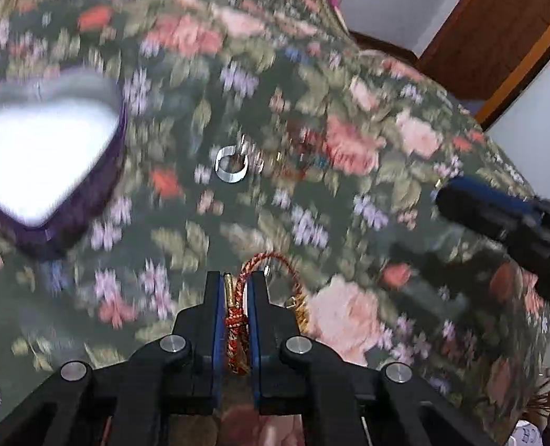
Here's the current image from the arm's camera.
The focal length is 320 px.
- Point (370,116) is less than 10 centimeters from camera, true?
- no
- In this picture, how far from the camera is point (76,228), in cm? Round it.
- 13 centimeters
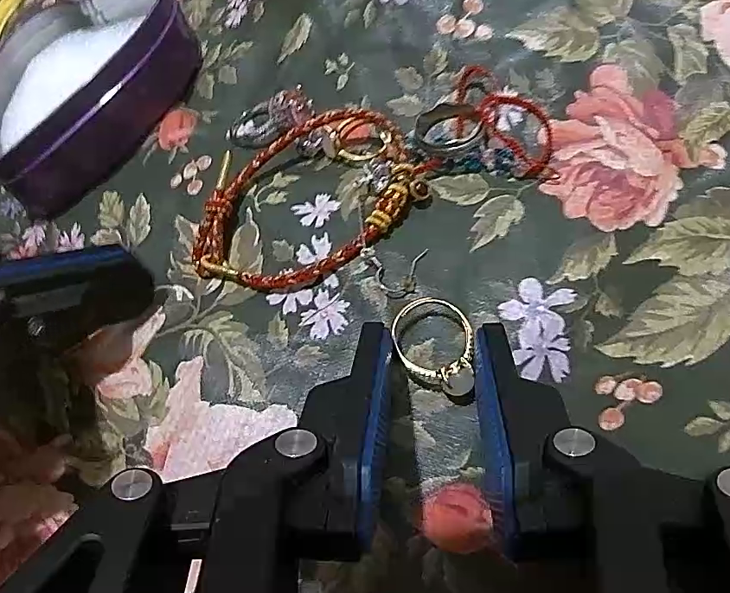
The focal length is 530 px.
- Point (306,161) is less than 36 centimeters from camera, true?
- yes
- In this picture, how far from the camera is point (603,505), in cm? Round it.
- 7 centimeters
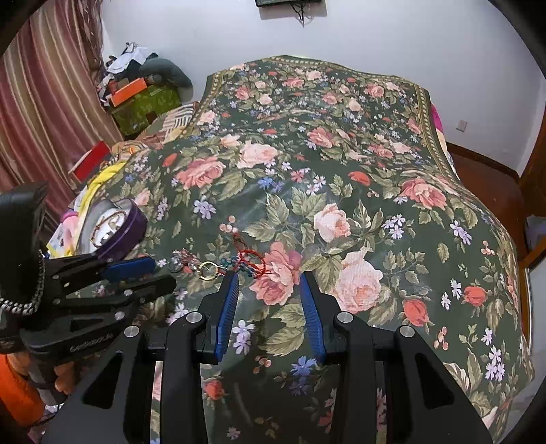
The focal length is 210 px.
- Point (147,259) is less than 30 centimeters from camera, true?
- yes
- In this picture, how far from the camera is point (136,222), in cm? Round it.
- 22 centimeters
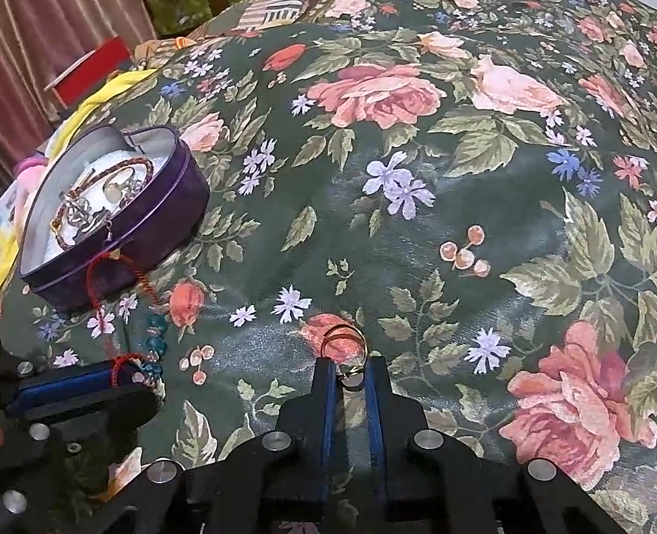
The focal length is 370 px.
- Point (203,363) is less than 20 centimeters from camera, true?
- yes
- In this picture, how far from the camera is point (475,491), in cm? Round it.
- 6 centimeters
